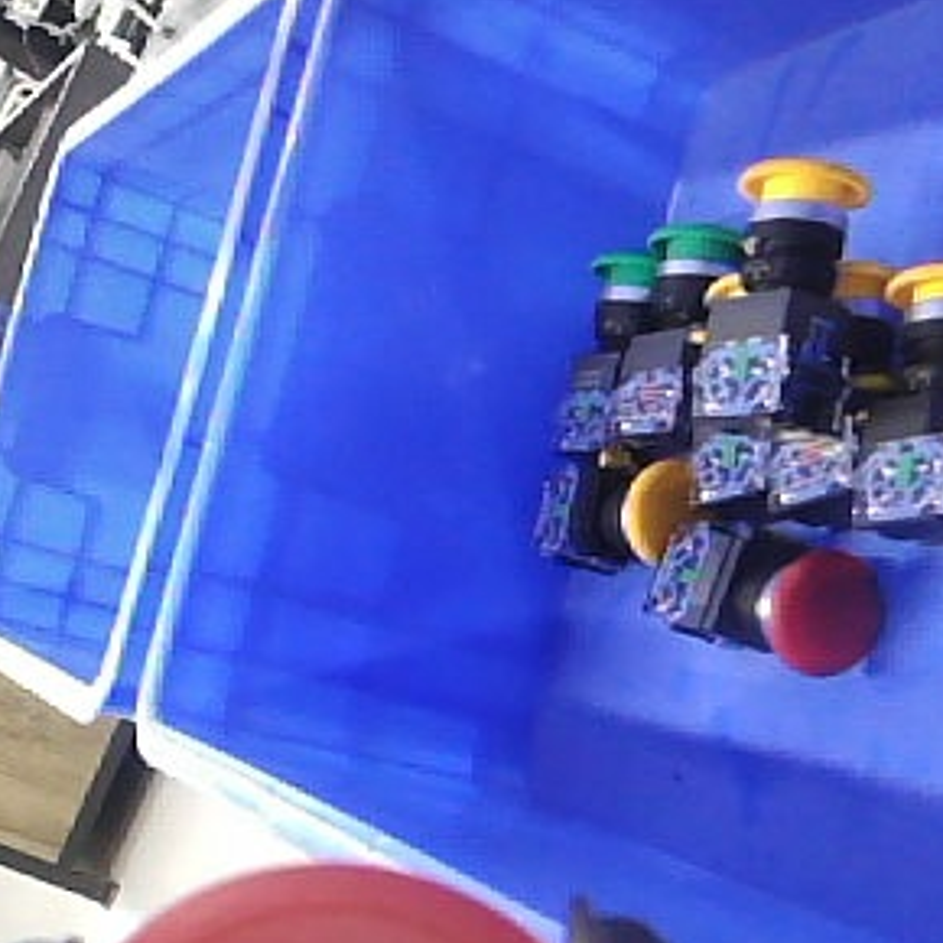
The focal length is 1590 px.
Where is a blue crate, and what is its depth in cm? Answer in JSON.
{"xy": [79, 489], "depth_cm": 100.2}
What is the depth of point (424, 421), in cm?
62.0
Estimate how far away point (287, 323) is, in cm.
59.7
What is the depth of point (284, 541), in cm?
60.1
